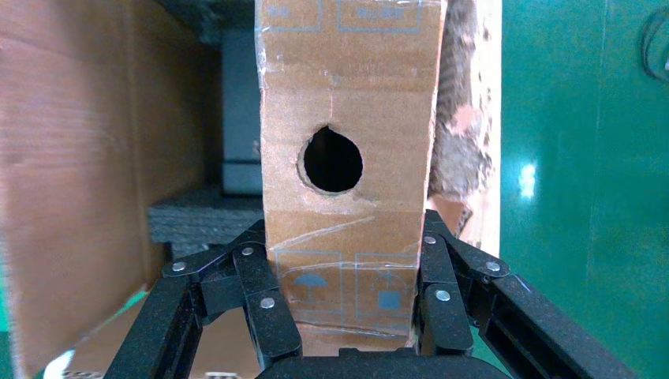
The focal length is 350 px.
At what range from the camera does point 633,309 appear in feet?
1.505

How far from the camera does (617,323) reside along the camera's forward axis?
0.463m

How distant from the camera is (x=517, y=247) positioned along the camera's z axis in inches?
17.47

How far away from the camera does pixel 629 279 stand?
45.0 centimetres

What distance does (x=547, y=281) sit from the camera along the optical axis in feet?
1.484

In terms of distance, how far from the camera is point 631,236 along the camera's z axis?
438 mm

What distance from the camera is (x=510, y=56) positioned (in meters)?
0.398
